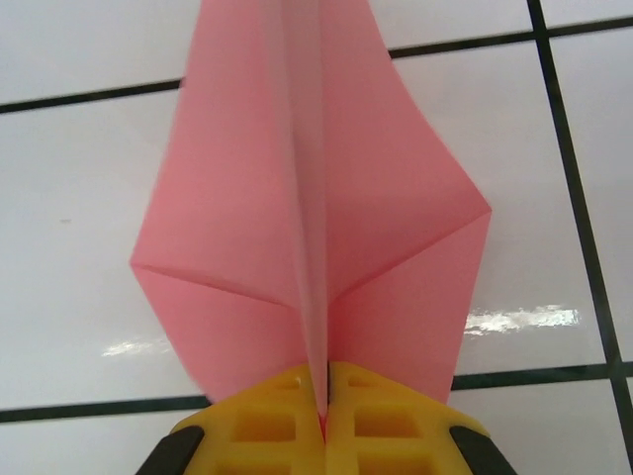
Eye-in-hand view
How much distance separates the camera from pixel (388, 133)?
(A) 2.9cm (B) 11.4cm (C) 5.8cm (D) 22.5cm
(B) 11.4cm
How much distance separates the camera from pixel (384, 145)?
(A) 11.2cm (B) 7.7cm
(A) 11.2cm
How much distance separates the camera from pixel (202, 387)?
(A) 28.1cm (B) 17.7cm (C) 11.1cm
(C) 11.1cm
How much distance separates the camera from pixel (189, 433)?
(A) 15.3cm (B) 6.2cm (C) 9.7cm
(B) 6.2cm
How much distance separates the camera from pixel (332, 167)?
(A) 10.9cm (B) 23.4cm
(A) 10.9cm
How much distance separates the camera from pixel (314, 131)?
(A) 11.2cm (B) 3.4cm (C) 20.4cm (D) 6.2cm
(A) 11.2cm
